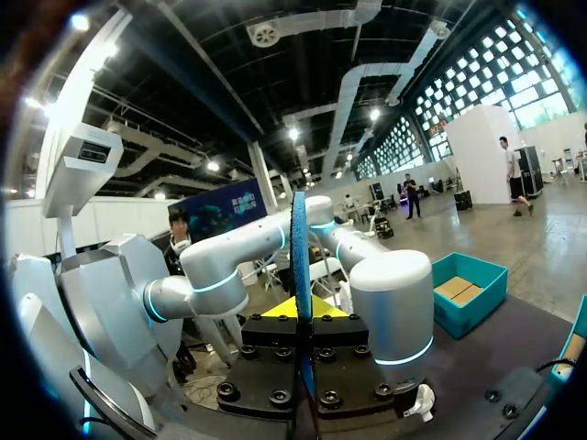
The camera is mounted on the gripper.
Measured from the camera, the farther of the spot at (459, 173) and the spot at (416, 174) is the spot at (416, 174).
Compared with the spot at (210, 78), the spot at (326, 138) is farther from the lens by 4.08 m.
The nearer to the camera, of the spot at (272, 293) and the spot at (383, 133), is the spot at (272, 293).
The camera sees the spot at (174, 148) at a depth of 4.44 m.
